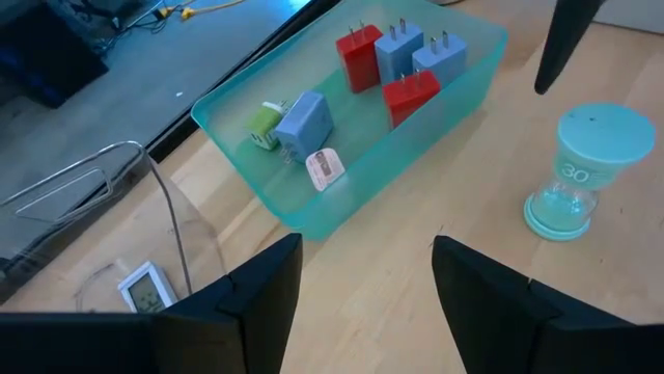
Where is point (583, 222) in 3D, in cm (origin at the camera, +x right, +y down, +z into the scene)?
(18.1, 2.3, 24.2)

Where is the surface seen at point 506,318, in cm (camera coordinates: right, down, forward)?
(3.4, 2.5, 6.6)

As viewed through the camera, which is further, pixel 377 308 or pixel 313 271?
pixel 313 271

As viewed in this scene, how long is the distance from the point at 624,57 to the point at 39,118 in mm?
3028

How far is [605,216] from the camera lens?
0.251m

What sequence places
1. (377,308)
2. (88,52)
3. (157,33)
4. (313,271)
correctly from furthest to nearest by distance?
(157,33), (88,52), (313,271), (377,308)

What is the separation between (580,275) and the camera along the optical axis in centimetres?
23.4

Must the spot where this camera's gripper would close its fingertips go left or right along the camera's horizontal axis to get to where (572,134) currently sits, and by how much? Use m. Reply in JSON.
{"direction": "right", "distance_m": 0.123}

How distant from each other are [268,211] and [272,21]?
227.4 centimetres

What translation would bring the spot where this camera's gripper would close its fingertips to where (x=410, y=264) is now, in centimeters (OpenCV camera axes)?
(5.0, 4.0, 15.8)

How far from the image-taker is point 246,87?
1.174 ft

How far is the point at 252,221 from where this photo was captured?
327 millimetres

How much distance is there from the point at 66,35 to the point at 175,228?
2754 mm

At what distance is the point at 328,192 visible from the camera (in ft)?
0.812

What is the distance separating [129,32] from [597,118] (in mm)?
3378

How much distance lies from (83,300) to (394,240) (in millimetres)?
304

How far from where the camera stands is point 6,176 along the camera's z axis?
1.990 metres

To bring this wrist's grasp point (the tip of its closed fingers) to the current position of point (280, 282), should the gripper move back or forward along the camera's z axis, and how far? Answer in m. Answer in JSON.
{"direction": "back", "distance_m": 0.029}

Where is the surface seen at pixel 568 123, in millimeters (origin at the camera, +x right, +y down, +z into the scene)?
(134, -39, 191)

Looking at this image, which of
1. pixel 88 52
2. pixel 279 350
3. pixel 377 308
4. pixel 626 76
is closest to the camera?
pixel 279 350

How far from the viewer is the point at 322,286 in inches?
10.82

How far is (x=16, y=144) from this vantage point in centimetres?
215.8

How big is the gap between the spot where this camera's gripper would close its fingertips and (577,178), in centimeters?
15.8

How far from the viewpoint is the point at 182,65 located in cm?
220.7

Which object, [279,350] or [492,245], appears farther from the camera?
[492,245]

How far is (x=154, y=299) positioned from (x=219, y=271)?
57 millimetres

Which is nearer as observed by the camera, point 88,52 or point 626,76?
point 626,76
